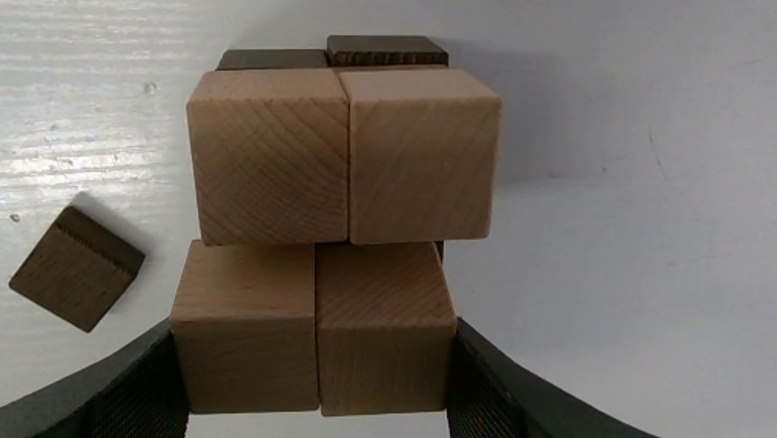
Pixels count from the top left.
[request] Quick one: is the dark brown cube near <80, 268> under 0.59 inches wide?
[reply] No.
